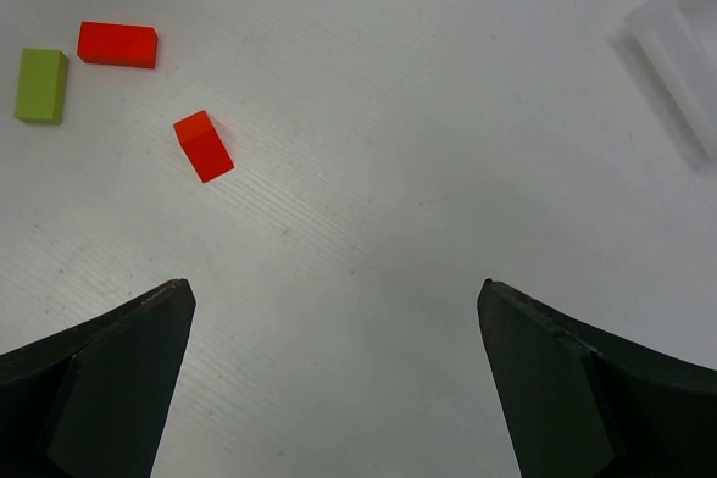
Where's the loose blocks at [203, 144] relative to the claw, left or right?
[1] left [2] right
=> 1
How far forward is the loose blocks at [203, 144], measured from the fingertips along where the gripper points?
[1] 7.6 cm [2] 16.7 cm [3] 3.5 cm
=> 2
